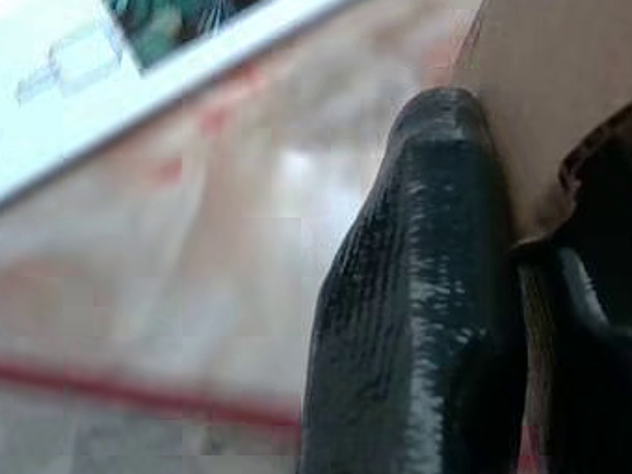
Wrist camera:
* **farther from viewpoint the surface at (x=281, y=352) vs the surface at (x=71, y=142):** the surface at (x=71, y=142)
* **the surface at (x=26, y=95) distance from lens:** 23.9 centimeters
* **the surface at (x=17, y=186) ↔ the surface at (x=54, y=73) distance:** 3.7 centimeters
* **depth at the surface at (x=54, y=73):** 23.8 centimeters
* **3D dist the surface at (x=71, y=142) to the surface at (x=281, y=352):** 11.0 centimeters
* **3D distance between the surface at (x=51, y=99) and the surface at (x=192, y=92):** 4.6 centimeters
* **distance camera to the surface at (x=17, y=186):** 23.0 centimeters
